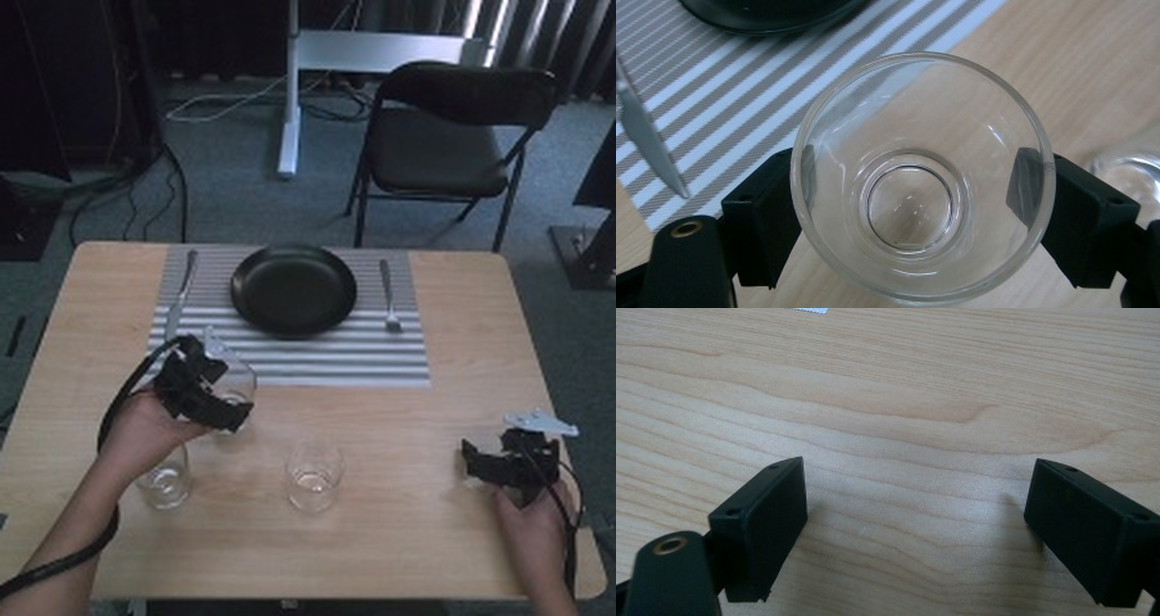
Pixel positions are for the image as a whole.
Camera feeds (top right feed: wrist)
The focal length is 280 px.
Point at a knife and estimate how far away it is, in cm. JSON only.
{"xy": [644, 131], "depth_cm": 22.4}
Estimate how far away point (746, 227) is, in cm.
6.9
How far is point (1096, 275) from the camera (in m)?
0.072
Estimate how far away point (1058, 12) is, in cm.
23.2
